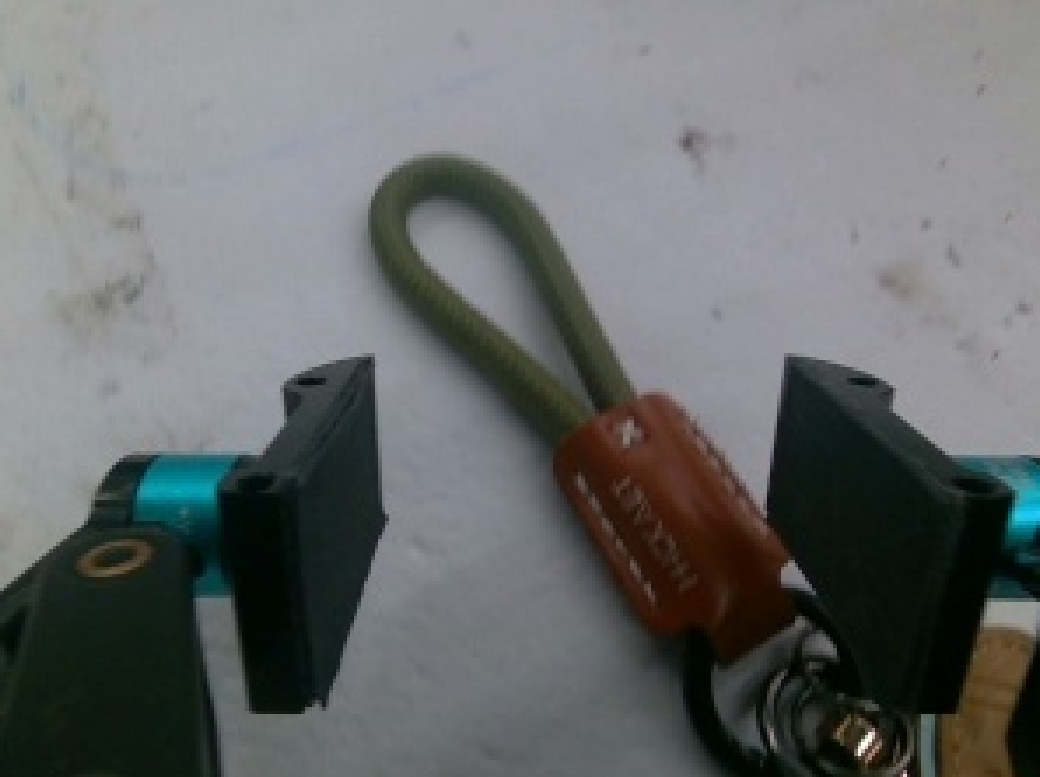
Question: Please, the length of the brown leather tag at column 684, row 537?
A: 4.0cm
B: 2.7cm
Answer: A

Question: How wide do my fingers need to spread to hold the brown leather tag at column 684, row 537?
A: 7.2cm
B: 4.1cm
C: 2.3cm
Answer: C

